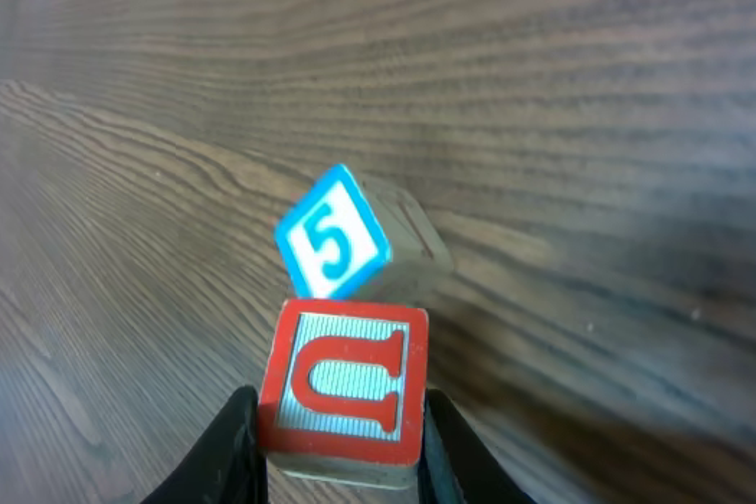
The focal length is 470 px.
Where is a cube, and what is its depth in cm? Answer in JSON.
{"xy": [346, 376], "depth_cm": 8.8}
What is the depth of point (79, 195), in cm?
31.0
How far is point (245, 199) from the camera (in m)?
0.191
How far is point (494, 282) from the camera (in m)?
0.119
